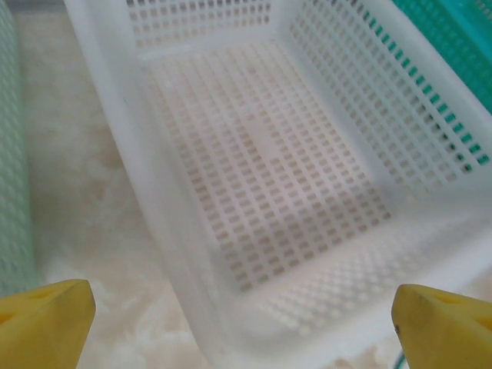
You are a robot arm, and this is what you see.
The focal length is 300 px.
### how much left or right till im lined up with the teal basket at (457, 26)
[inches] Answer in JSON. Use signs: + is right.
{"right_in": 7.9}

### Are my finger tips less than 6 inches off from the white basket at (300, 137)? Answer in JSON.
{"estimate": false}

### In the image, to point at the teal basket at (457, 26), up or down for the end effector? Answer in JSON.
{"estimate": "up"}

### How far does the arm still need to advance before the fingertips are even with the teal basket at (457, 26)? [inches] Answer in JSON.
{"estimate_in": 9.9}

